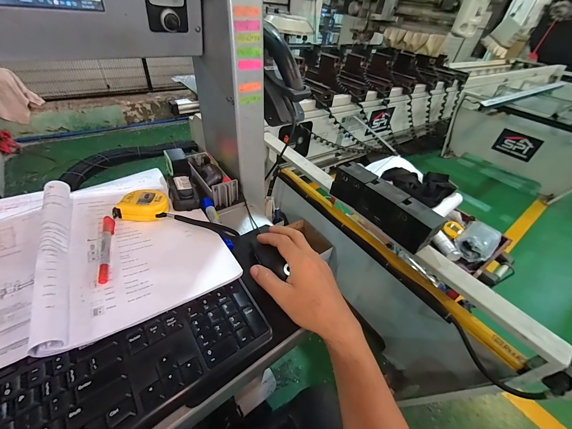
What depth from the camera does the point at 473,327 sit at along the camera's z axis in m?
0.88

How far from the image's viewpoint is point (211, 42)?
43.9 cm

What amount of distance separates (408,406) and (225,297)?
1.37 metres

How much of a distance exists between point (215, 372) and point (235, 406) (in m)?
0.88

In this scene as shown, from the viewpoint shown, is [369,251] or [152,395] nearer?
[152,395]

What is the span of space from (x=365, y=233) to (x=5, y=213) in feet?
3.71

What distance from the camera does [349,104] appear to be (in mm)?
2276

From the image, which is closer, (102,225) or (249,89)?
(102,225)

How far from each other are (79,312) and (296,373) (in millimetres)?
1227

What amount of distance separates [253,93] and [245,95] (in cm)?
1.7

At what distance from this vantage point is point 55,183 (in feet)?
1.33

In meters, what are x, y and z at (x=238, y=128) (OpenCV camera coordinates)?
(-0.088, -0.159, 0.463)

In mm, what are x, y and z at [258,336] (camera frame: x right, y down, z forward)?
(-33, 147, 300)

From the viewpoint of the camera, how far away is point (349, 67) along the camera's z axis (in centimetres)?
251.9

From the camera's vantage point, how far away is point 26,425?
0.726 ft

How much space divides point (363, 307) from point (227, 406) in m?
0.82

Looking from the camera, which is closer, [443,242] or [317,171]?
[443,242]

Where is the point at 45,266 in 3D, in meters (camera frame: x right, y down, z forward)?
(-0.279, 0.060, 0.291)

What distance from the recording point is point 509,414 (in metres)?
1.23

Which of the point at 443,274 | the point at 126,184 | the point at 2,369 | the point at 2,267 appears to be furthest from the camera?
the point at 443,274

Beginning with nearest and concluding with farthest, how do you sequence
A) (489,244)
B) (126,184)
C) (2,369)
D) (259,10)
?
(2,369), (259,10), (126,184), (489,244)

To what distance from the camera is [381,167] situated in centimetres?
123.5

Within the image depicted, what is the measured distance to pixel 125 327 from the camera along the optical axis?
0.28 m
